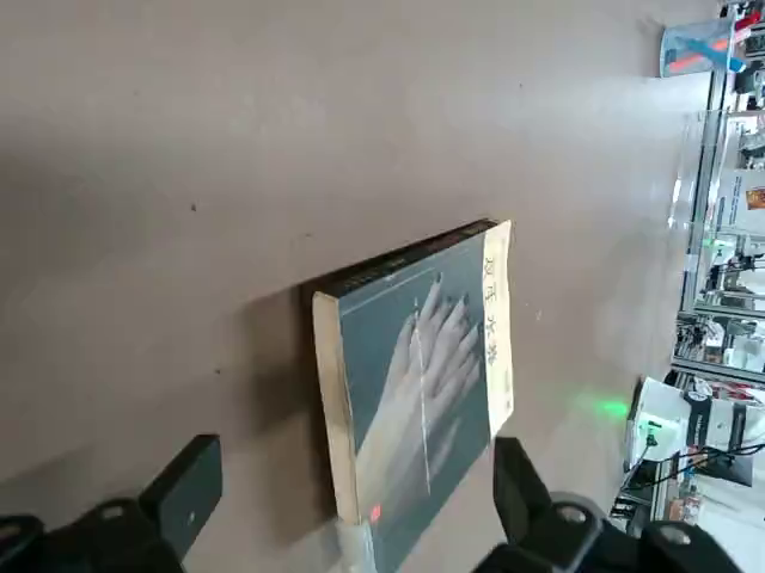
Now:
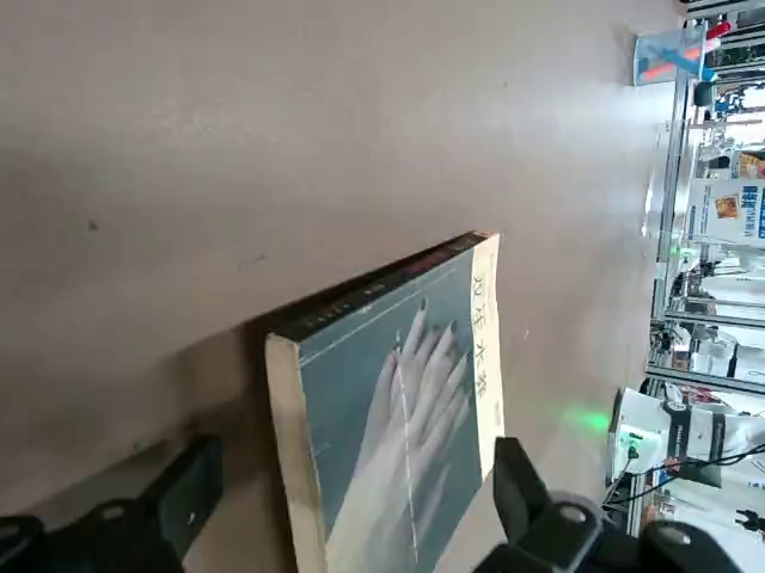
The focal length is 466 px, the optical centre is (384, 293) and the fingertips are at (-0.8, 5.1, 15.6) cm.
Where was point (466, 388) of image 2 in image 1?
[477, 354]
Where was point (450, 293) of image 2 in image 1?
[463, 270]
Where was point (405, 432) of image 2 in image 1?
[421, 383]
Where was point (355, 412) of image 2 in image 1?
[380, 360]
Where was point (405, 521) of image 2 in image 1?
[420, 457]
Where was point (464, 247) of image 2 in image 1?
[476, 231]
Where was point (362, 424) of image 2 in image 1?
[386, 370]
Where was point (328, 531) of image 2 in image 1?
[357, 447]
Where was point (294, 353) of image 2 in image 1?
[335, 306]
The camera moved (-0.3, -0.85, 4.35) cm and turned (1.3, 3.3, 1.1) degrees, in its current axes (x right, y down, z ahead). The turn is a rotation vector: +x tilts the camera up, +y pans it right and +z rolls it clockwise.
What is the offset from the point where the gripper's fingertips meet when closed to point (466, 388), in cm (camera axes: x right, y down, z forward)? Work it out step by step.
In image 1: (477, 354)
Lens distortion: small
Corrected for the turn = (477, 354) rotated by (-1.3, -3.3, -1.1) degrees = (451, 363)
Shift in y = 363 − 388 = -25 px
Pixels from centre = 363 − 293 = 70 px
Depth = (focal length × move down − pixels from centre × move ahead) ÷ shift = (466 × (-0.85) − 70 × 4.35) ÷ (-25) = (-396.1 − 304.5) ÷ (-25) = -700.6 ÷ (-25) = 28.0 cm
Right of the camera = (x − centre x) × depth ÷ focal length = (466 − 384) × 28.0 ÷ 466 = 4.9 cm
Down from the camera = (y − centre y) × depth ÷ focal length = (388 − 293) × 28.0 ÷ 466 = 5.7 cm
From the fingertips = (right, down, depth) − fingertips = (4.9, 5.7, 28.0) − (-0.8, 5.1, 15.6) = (5.7, 0.6, 12.4) cm
If I closed now, would that point be between the fingertips? no
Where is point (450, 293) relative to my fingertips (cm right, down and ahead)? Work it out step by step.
In image 1: (463, 270)
Lens distortion: small
Corrected for the turn = (463, 270) rotated by (-1.3, -3.3, -1.1) degrees = (435, 279)
Shift in x = 435 − 450 = -15 px
Pixels from centre = 435 − 384 = 51 px
Depth = (focal length × move right − pixels from centre × move ahead) ÷ shift = (466 × (-0.3) − 51 × 4.35) ÷ (-15) = (-139.8 − 221.85) ÷ (-15) = -361.65 ÷ (-15) = 24.1 cm
Right of the camera = (x − centre x) × depth ÷ focal length = (450 − 384) × 24.1 ÷ 466 = 3.4 cm
Down from the camera = (y − centre y) × depth ÷ focal length = (293 − 293) × 24.1 ÷ 466 = 0.0 cm
From the fingertips = (right, down, depth) − fingertips = (3.4, 0.0, 24.1) − (-0.8, 5.1, 15.6) = (4.2, -5.1, 8.5) cm
If I closed now, would that point be between the fingertips? no
